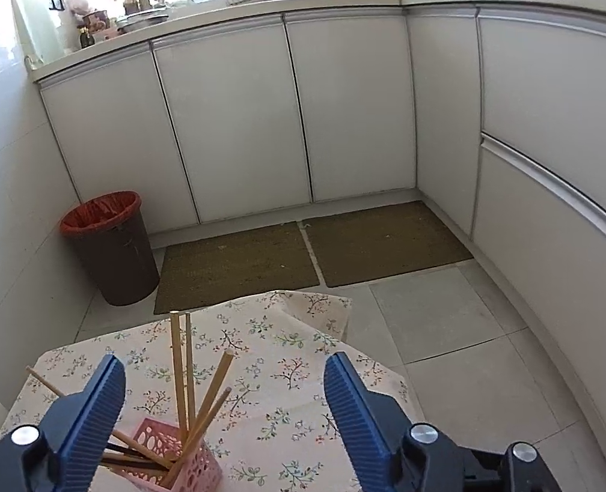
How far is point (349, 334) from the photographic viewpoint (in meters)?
0.897

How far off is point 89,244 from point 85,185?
12.35 inches

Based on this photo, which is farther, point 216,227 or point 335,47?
point 216,227

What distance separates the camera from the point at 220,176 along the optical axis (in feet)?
3.930

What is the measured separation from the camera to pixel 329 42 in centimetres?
102.4

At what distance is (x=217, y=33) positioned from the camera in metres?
0.947

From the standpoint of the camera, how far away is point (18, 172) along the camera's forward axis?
0.768 m

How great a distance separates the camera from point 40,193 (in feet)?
2.867

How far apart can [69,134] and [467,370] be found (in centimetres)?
132.8

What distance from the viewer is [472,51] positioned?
0.767m

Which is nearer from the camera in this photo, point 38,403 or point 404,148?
point 38,403

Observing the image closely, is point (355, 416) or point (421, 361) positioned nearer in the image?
point (355, 416)

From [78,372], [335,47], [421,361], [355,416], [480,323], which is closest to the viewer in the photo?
[355,416]

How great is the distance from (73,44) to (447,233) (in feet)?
5.234

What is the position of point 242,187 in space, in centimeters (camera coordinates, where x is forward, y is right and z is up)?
(123.5, -20.1, 19.8)

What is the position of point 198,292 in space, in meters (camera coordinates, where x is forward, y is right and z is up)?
(1.085, -0.314, -0.140)

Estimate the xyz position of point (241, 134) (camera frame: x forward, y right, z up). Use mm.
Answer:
(1132, -186, 357)

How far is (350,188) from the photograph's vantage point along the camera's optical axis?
1.317m

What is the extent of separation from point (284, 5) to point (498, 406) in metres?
1.161

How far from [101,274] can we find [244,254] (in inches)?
18.64

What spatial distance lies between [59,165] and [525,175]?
4.348 feet

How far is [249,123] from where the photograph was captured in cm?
111.8

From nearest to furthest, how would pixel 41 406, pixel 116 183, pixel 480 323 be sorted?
pixel 41 406 → pixel 480 323 → pixel 116 183
